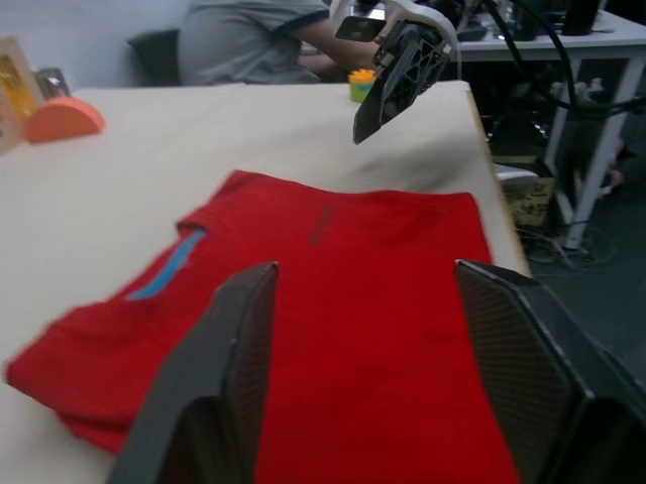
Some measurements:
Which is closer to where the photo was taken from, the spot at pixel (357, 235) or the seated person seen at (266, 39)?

spot at pixel (357, 235)

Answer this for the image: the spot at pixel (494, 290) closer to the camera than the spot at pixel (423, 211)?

yes

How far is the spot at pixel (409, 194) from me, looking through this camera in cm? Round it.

34

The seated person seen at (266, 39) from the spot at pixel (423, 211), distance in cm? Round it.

82

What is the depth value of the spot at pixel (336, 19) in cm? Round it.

33

